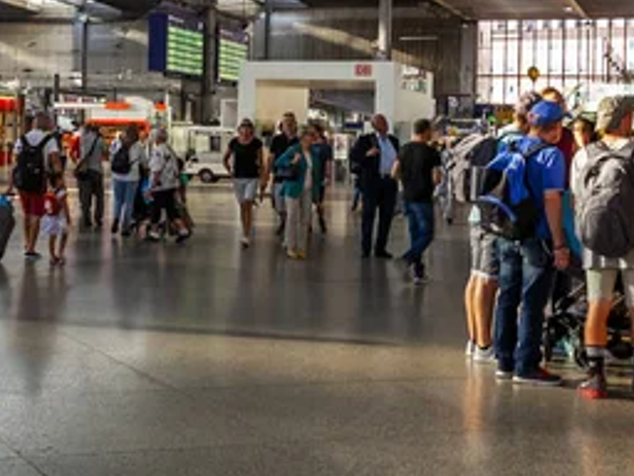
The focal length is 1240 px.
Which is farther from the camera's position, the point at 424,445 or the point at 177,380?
the point at 177,380

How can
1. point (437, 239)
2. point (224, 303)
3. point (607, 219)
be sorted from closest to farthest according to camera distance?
point (607, 219) → point (224, 303) → point (437, 239)

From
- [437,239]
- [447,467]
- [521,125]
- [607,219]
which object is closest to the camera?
[447,467]

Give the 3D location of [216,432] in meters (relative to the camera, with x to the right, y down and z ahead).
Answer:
(-0.47, 0.89, 5.81)

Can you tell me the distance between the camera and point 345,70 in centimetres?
3330

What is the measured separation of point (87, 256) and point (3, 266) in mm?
1587

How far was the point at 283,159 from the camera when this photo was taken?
15292mm

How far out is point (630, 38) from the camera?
69160mm

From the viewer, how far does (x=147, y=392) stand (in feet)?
21.6

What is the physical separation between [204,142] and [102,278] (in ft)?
87.5

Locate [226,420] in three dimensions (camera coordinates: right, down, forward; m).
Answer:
(-0.44, 0.88, 6.07)

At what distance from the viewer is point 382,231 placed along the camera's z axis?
14.9 metres

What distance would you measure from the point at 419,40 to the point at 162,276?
54560 millimetres

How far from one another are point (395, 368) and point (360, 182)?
7.62 m

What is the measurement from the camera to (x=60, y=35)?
64.7 m

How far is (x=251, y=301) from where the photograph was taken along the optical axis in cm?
1048

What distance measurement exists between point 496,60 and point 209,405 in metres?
66.1

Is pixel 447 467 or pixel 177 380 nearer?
pixel 447 467

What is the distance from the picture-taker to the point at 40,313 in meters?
9.33

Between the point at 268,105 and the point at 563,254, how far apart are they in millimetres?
27369

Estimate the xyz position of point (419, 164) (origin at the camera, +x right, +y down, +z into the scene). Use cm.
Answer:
(103, -74, 1255)

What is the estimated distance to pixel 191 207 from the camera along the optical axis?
25.8m
